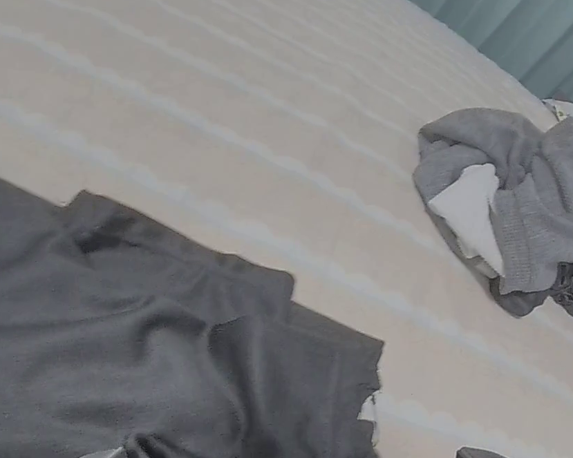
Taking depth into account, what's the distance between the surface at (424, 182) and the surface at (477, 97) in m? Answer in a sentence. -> The segment joining the surface at (424, 182) and the surface at (477, 97) has a length of 0.432 m.
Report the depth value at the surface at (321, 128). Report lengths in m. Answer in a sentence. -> The range from the camera to the surface at (321, 128) is 0.339 m.
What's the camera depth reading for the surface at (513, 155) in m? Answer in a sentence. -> The camera is separated from the surface at (513, 155) by 0.338 m.
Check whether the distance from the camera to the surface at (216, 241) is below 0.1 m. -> nope
